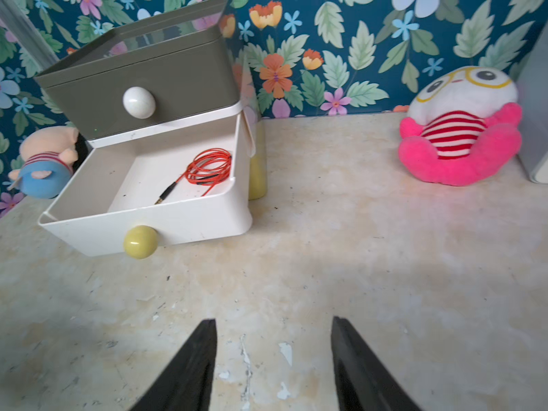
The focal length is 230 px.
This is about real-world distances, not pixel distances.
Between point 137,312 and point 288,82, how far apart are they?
0.464 m

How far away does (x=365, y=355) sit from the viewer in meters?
0.074

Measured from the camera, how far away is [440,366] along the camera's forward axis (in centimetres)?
20.2

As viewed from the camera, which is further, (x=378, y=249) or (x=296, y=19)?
(x=296, y=19)

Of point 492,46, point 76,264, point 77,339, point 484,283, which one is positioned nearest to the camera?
point 484,283

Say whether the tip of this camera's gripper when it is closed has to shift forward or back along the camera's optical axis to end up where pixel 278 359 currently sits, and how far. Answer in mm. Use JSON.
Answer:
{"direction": "forward", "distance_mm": 130}

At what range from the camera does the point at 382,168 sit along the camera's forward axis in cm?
35.9

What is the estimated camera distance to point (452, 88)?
316 millimetres

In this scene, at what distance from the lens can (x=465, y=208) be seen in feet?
0.954

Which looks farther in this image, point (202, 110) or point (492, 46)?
point (492, 46)

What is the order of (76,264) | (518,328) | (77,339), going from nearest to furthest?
(518,328), (77,339), (76,264)

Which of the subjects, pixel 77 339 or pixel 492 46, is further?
pixel 492 46

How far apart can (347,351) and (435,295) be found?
214 mm

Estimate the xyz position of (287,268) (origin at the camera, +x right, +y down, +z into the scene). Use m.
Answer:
(0.017, 0.072, 0.284)

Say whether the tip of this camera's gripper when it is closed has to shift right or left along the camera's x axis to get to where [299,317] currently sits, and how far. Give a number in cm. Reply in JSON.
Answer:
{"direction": "right", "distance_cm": 2.9}

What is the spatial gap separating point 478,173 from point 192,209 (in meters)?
0.326

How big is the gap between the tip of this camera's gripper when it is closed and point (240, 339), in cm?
17.1

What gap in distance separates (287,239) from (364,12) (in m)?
0.370

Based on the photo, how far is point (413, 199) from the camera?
0.314 m

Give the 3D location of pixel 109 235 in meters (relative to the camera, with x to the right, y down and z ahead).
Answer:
(-0.163, 0.028, 0.224)

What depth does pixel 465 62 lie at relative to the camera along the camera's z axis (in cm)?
39.5

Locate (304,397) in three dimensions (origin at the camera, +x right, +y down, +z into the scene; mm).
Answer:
(27, 156, 205)

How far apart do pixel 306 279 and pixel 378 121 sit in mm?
320

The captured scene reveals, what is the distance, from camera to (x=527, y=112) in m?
0.307

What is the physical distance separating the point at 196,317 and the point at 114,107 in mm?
239

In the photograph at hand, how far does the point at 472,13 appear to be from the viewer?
0.352 m

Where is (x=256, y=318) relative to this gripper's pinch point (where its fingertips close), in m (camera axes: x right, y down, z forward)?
(-0.017, 0.066, 0.157)
